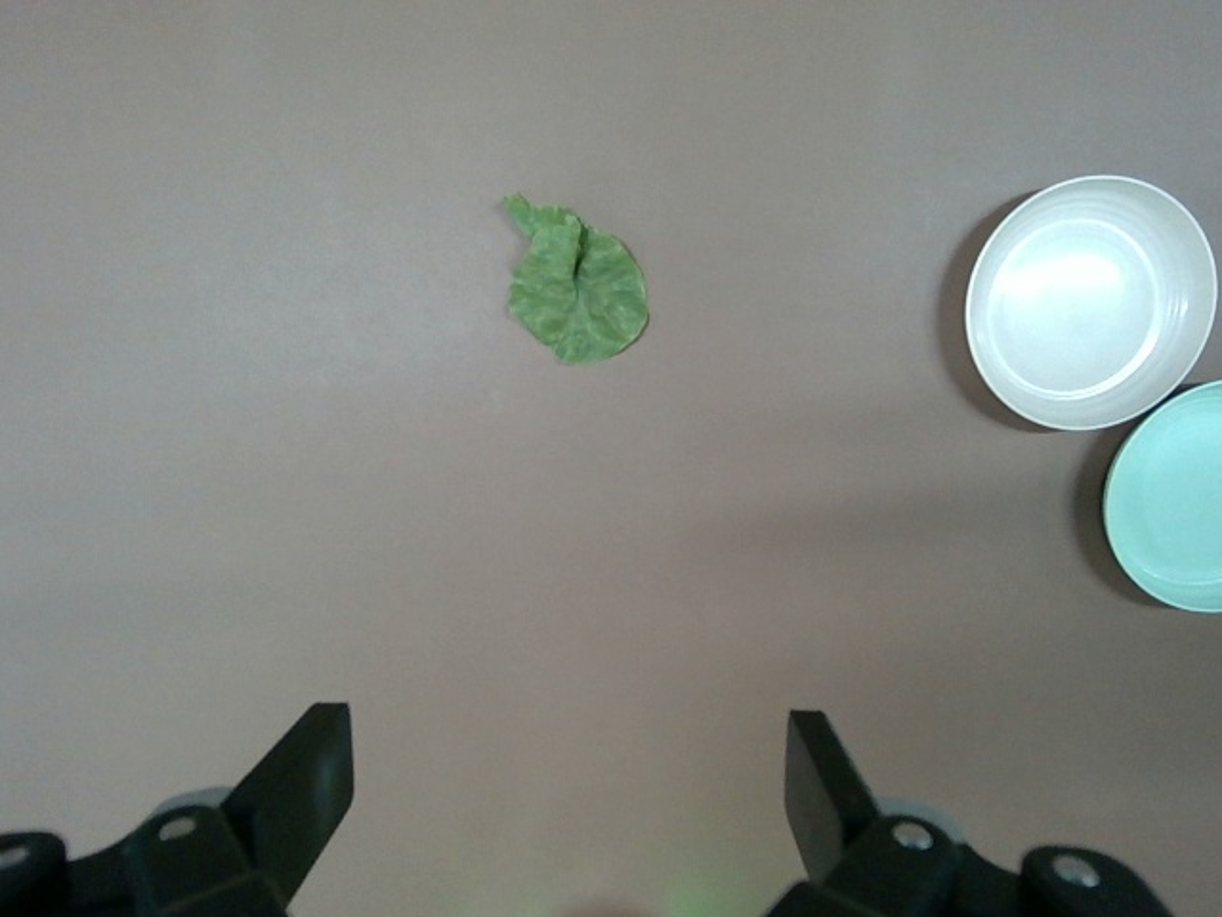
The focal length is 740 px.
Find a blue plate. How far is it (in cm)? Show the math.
Position in the image: (1165, 482)
Endpoints: (1162, 407), (1162, 600)
Span in the image = 600 - 407 = 193 px
Actual span: about 16.3 cm
Depth = focal length * actual span / span in the image = 740 * 16.3 / 193 = 62.5 cm
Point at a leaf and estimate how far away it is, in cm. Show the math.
Position in the image: (579, 285)
Endpoints: (574, 213), (582, 364)
Span in the image = sqrt((582 - 574)^2 + (364 - 213)^2) = 151 px
Actual span: about 12.1 cm
Depth = focal length * actual span / span in the image = 740 * 12.1 / 151 = 59.3 cm
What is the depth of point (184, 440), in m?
0.64
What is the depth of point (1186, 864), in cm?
68.7
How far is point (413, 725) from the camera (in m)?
0.68
